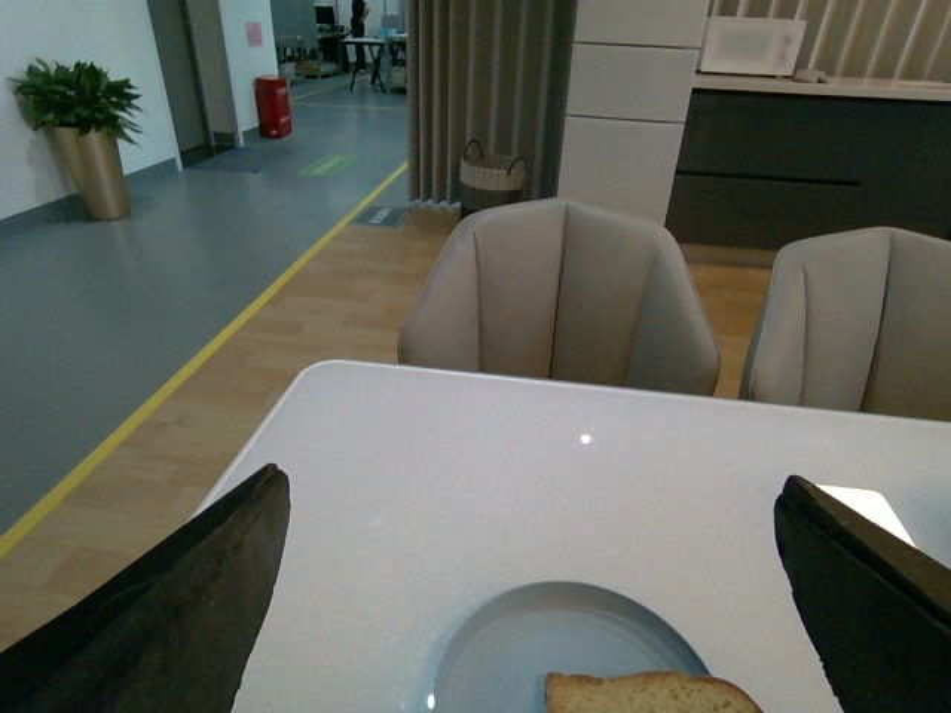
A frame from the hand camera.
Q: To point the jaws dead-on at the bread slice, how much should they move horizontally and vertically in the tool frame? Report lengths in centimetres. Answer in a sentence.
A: Move 11.2 centimeters to the right and 32.3 centimeters down.
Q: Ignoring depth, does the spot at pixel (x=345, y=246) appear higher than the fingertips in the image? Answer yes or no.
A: Yes.
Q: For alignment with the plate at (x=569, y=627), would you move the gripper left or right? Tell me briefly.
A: The plate? right.
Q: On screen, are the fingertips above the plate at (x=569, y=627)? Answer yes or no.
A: Yes.
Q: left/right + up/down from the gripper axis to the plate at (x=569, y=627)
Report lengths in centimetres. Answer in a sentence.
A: To line the gripper up with the plate at (x=569, y=627) in its own frame, it should move 6.8 centimeters to the right and 34.7 centimeters down.
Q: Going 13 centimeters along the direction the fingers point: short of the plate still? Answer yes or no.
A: Yes
